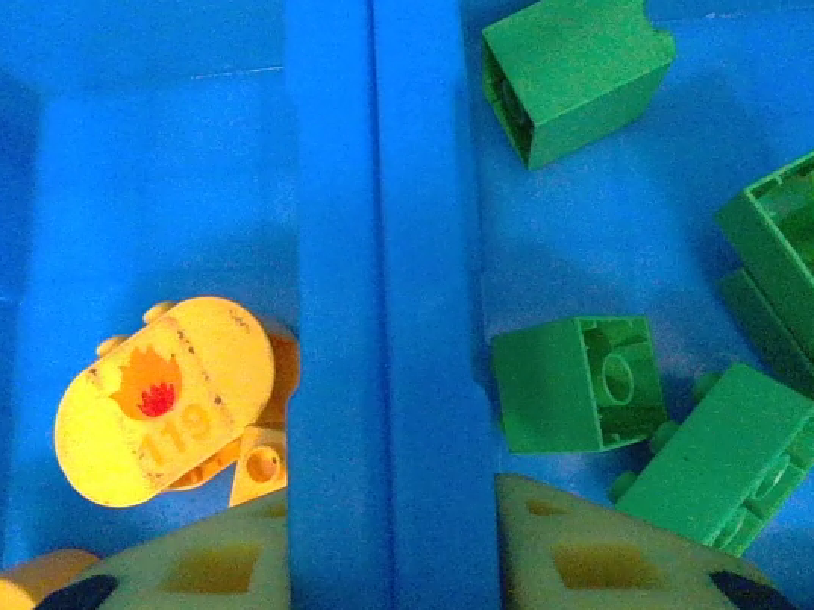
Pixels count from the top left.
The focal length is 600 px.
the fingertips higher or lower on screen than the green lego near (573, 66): Lower.
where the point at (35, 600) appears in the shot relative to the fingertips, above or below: Below.
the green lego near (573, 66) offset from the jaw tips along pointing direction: 8.8cm.
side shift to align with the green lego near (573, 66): Right 4.1cm.
